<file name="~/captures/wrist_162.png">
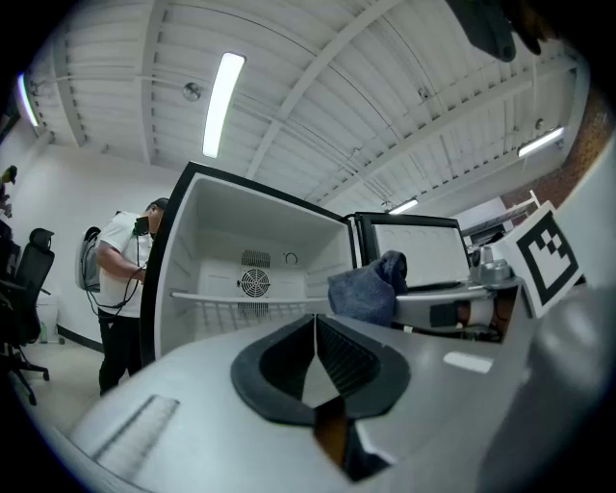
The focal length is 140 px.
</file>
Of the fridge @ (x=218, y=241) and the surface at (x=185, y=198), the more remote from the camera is the fridge @ (x=218, y=241).
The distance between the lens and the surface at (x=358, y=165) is 209.8 centimeters.
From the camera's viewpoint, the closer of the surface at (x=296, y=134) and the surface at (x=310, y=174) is the surface at (x=296, y=134).
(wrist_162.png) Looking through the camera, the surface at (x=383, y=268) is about 13.9 centimeters away.
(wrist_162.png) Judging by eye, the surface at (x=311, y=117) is 141.5 centimeters from the camera.
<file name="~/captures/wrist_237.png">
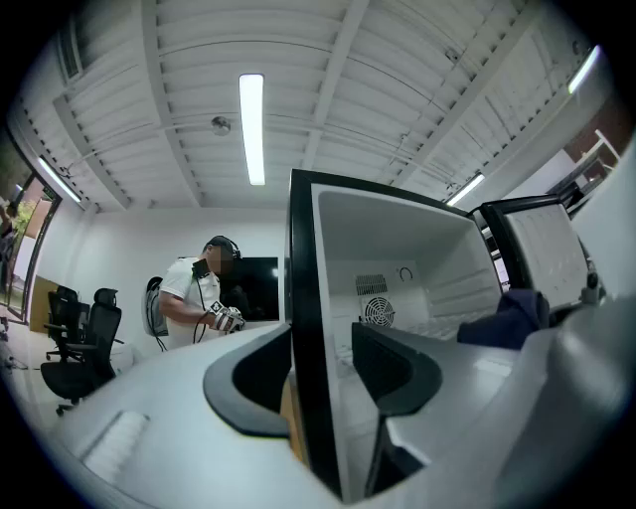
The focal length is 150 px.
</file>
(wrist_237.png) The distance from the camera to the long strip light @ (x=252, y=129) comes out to 104.9 centimeters.
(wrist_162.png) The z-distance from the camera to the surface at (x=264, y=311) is 39.7 centimeters.
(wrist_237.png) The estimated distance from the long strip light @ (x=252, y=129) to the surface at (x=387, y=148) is 162.3 centimeters.
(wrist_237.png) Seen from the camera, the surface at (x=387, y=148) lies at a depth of 167.0 centimeters.
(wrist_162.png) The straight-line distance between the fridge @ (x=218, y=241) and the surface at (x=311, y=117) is 183.5 centimeters.
